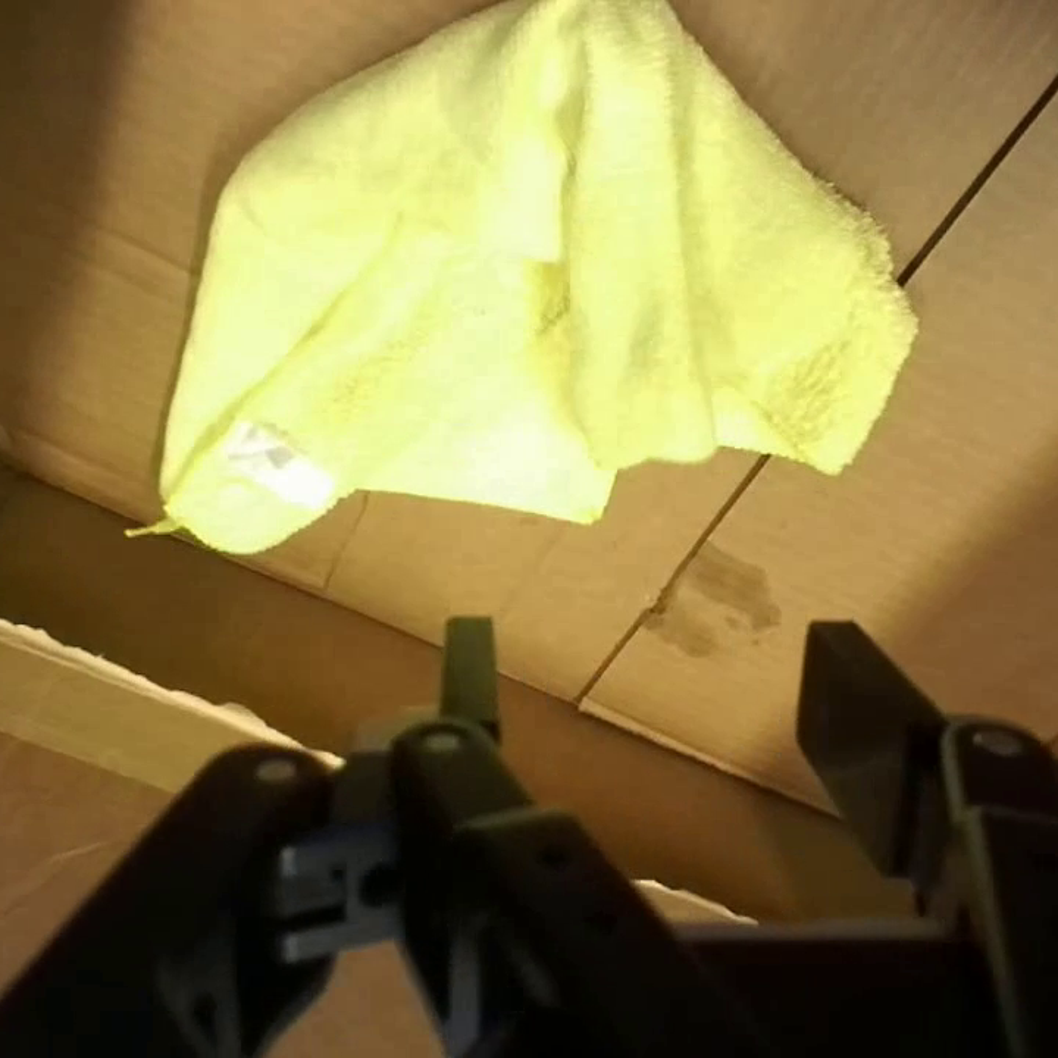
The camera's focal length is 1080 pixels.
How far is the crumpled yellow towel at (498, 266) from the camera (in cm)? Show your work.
Real size: about 20.6 cm
Endpoints: (197, 294), (880, 231)
Apparent size = sqrt((880 - 197)^2 + (294 - 231)^2) = 686 px
Distance from the camera = focal length * real size / apparent size = 1080 * 20.6 / 686 = 32.4 cm
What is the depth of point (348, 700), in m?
0.40
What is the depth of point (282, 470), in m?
0.37
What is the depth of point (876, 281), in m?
0.31
